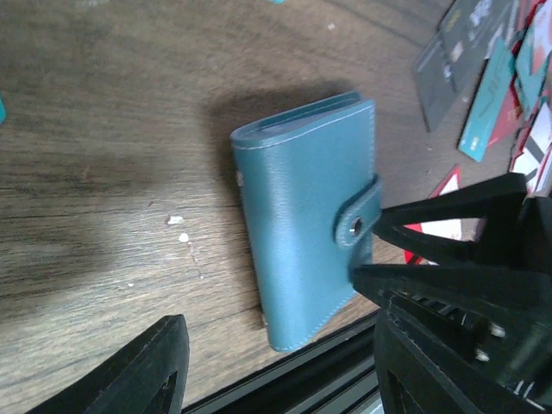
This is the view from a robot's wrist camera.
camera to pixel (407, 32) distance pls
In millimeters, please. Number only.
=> 178
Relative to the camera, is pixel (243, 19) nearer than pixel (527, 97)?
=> Yep.
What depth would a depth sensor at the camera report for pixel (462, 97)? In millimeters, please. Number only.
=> 241
